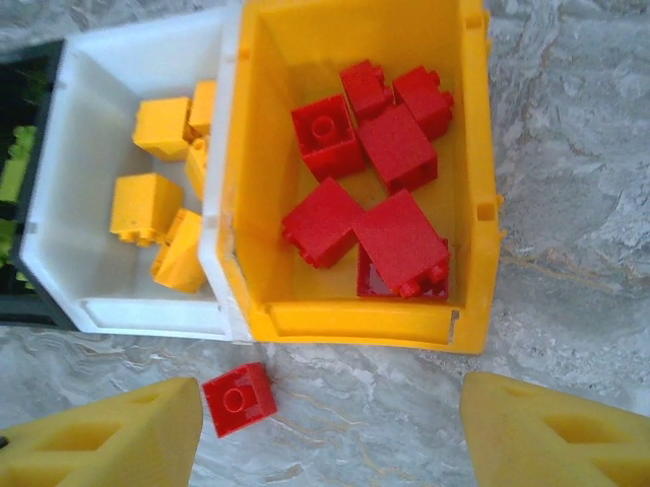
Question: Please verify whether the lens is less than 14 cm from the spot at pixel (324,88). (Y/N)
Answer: N

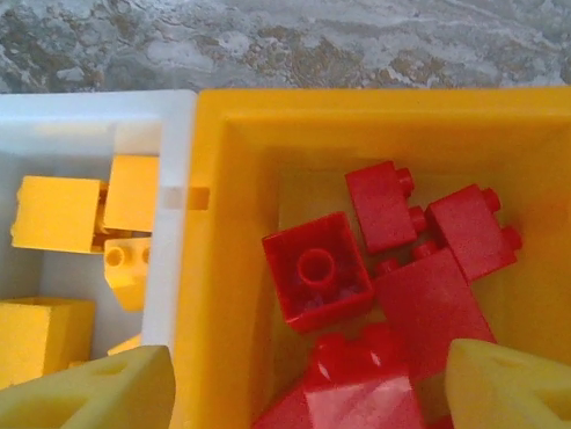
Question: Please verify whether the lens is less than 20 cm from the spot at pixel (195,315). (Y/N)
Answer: Y

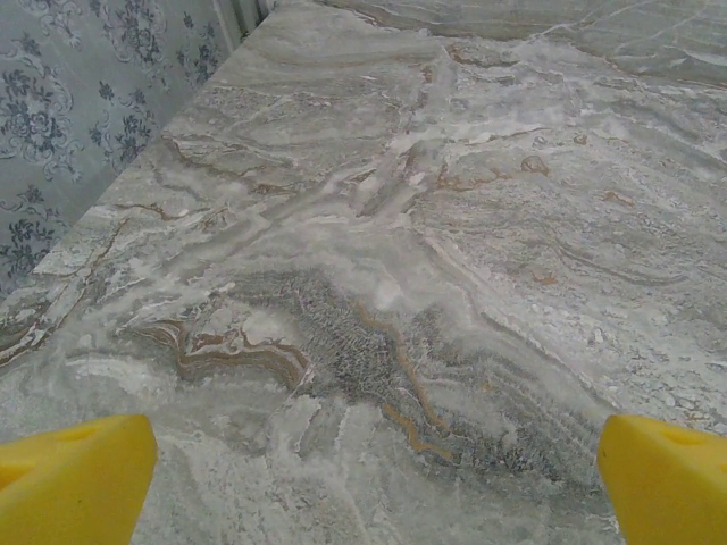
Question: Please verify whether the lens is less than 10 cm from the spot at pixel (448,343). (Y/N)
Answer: N

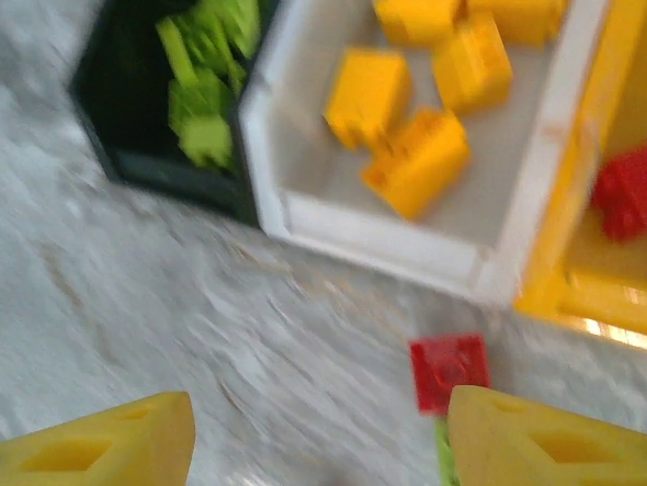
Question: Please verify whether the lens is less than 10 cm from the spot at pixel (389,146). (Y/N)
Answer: N

